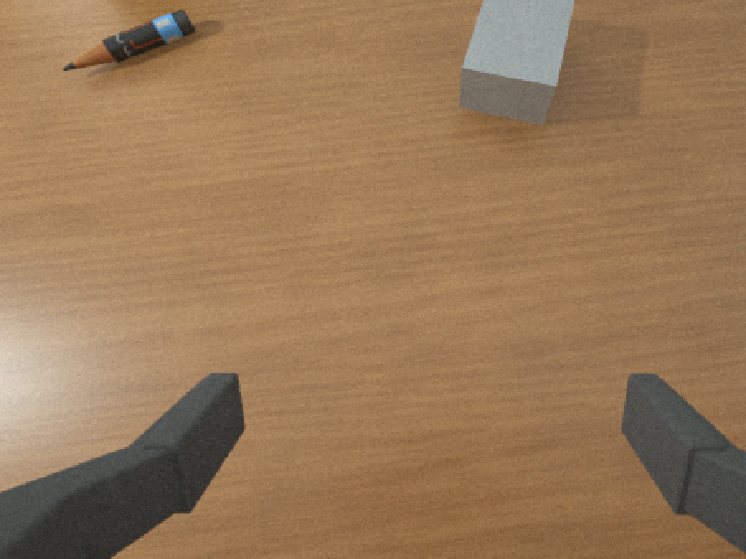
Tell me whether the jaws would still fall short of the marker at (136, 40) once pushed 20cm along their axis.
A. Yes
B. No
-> A
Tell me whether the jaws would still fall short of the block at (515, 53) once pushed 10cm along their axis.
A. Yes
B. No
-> A
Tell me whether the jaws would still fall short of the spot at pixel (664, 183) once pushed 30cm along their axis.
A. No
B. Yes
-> A
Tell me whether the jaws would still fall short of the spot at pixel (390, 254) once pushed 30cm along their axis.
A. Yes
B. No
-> B
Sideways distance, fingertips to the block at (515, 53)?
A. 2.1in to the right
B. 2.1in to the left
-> A
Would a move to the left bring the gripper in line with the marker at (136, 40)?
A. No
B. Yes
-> B
